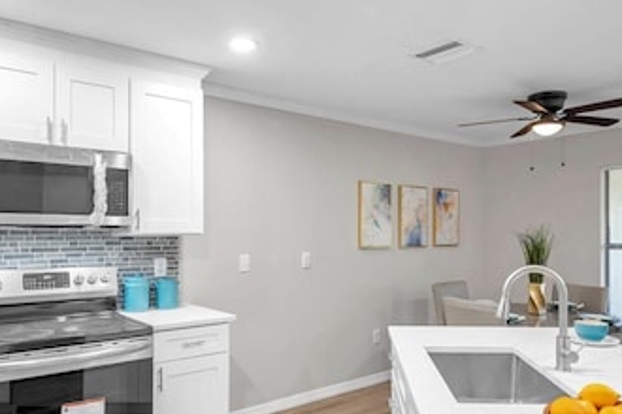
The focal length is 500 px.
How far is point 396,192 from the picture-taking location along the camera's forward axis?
4629 mm

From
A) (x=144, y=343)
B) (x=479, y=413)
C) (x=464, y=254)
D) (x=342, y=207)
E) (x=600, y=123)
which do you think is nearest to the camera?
(x=479, y=413)

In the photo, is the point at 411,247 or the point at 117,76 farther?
the point at 411,247

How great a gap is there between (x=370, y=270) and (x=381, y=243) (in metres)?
0.26

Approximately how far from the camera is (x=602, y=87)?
11.4 ft

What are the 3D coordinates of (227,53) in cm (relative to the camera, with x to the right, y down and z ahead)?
(-47, -86, 290)

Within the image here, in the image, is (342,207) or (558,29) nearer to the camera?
(558,29)

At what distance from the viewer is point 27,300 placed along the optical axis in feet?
8.65

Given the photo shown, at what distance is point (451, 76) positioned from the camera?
10.8ft

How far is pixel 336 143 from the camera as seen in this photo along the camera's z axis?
4203 millimetres

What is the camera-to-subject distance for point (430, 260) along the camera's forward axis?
16.1 ft

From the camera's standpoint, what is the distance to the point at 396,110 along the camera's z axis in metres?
4.20

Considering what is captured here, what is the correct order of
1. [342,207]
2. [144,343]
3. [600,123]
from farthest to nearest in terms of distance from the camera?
1. [342,207]
2. [600,123]
3. [144,343]

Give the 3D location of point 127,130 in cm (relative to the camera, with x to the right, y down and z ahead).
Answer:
(-100, -41, 281)

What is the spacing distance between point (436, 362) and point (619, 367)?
0.65m

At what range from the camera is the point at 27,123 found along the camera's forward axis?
2507mm

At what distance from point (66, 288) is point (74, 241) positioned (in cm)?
27

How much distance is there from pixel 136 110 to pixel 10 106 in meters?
0.60

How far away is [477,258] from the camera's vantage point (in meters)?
5.37

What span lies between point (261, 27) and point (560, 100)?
7.52ft

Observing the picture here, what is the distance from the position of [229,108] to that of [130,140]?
93cm

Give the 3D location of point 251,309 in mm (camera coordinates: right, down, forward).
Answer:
(-425, 759, 3656)

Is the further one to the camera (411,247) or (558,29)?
(411,247)
